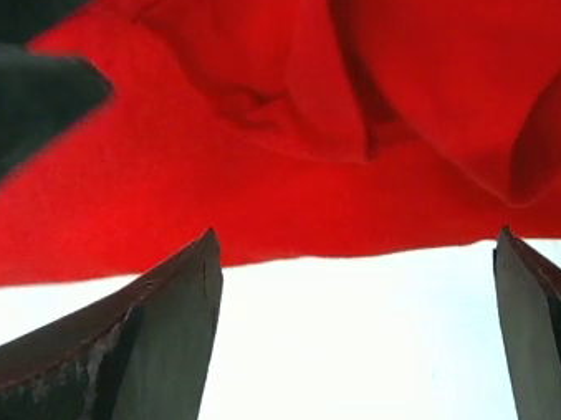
### Taking the surface at (437, 245) as the closer one, how much farther is the surface at (414, 382)?
A) 6 cm
B) 4 cm
B)

### Taking the surface at (469, 371) as the closer one, how much farther is the surface at (111, 212)?
A) 10 cm
B) 19 cm
A)

### Taking the surface at (311, 83) as the closer one, how much farther is the surface at (237, 126)?
A) 4 cm
B) 8 cm
A)

### Depth to the surface at (361, 118), please.
A) 22 cm
B) 46 cm
A)

### distance from the surface at (237, 126) to the surface at (111, 212)?
A) 7 cm
B) 11 cm
B)

### Please determine how far apart the surface at (311, 83) and the surface at (469, 371) are.
A) 64 cm
B) 13 cm
C) 38 cm
D) 23 cm
B)

